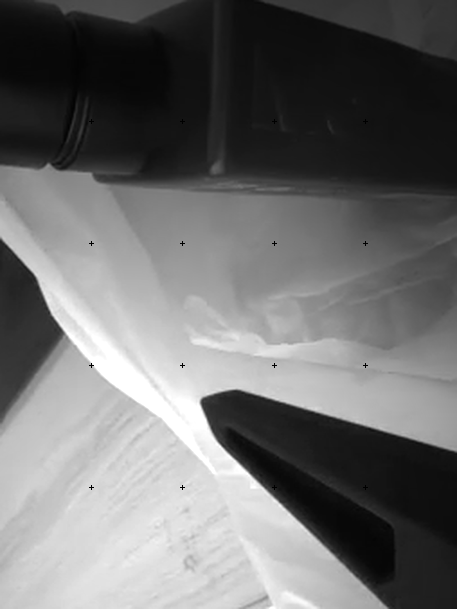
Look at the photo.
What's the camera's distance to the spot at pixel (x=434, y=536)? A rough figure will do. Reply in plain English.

It's about 3 inches away.

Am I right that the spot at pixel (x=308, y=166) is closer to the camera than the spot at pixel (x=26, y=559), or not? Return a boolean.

true

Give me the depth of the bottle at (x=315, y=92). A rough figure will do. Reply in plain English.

Somewhere near 4 inches.

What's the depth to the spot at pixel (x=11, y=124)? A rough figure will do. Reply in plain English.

I'd say 4 inches.

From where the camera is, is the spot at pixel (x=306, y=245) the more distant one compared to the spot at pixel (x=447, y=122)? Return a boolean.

true

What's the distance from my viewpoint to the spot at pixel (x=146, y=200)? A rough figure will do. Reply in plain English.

That's 9 inches.

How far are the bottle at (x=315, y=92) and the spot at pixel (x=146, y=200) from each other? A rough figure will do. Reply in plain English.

5 inches

